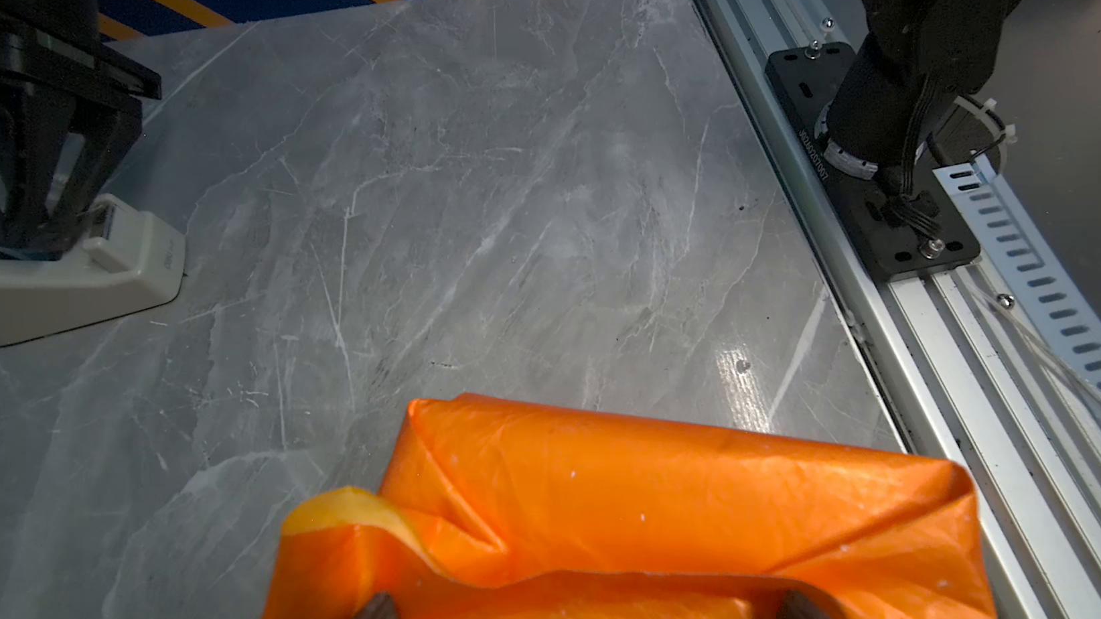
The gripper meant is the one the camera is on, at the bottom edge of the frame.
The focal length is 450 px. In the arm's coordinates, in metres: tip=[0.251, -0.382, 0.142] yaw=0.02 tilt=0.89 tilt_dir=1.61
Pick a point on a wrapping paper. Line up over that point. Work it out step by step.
Wrapping paper: at (584, 551)
Spot straight below the gripper: (592, 617)
Error right in the image ~ -0.002 m
Error up in the image ~ 0.012 m
Image right, in the arm's axes = (cos(yaw), sin(yaw)) = (cos(0.02), sin(0.02)) = (1.000, 0.020)
Image up, in the arm's axes = (-sin(yaw), cos(yaw)) = (-0.020, 1.000)
Move = error right * image right + error up * image up = -0.002 * (1.000, 0.020) + 0.012 * (-0.020, 1.000) = (-0.002, 0.012) m
New position = tip + move = (0.251, -0.382) + (-0.002, 0.012) = (0.249, -0.370) m
Distance to move = sqrt((-0.002)**2 + 0.012**2) = 0.012 m
Lined up before moving (within 0.02 m)? 0.012 < 0.02, so yes
